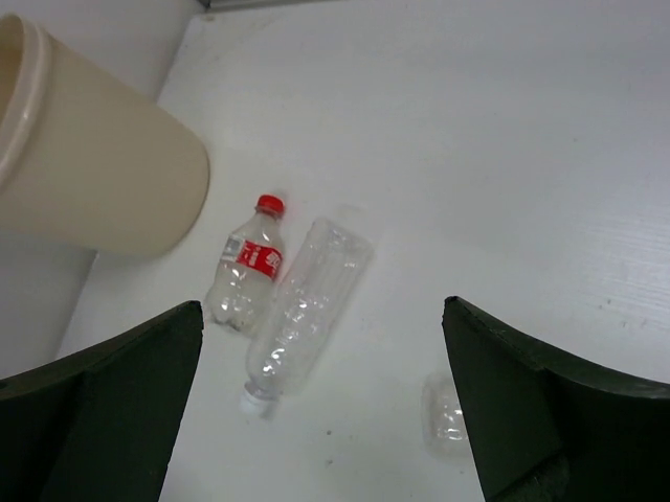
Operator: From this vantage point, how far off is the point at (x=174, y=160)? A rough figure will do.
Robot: 52 centimetres
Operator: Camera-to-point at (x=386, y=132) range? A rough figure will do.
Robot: 45 centimetres
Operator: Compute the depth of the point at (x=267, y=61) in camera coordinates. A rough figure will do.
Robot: 58 centimetres
